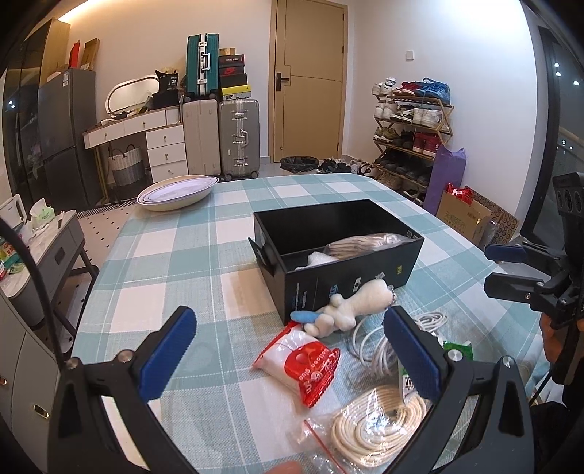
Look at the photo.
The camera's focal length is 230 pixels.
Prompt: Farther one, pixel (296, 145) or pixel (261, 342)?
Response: Pixel (296, 145).

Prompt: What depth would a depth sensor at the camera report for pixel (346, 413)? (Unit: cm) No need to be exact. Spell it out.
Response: Thirteen centimetres.

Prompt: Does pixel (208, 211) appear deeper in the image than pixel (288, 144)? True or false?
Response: False.

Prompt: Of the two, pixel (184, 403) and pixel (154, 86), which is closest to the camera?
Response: Pixel (184, 403).

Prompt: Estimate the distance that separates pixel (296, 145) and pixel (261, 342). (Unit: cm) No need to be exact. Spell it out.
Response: Two hundred fifty-eight centimetres.

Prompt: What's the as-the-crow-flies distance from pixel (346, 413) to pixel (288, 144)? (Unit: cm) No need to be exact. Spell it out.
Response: Two hundred sixty-two centimetres.

